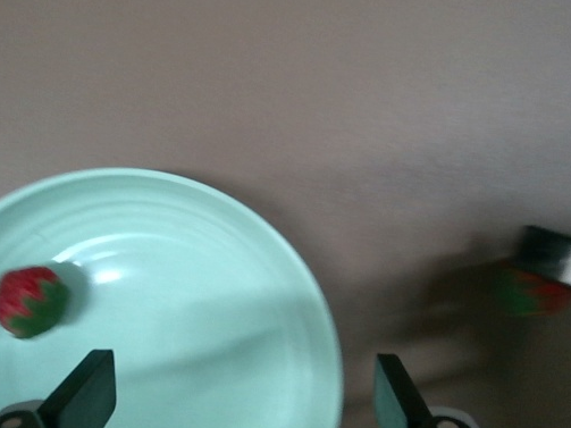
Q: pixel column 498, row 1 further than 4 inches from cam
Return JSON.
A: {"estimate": true}
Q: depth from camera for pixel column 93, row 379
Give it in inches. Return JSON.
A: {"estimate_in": 5.2}
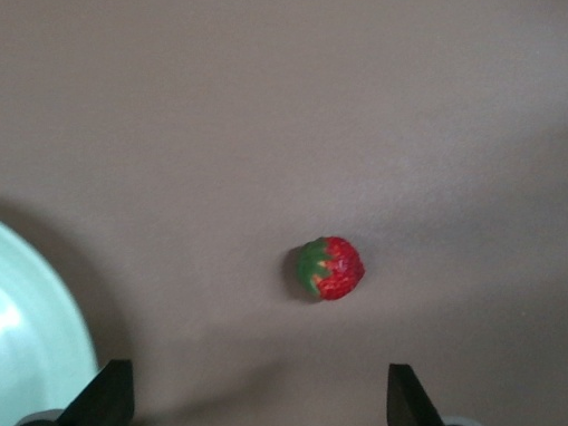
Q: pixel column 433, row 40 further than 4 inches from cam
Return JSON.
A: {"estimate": true}
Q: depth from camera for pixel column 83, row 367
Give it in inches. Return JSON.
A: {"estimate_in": 7.4}
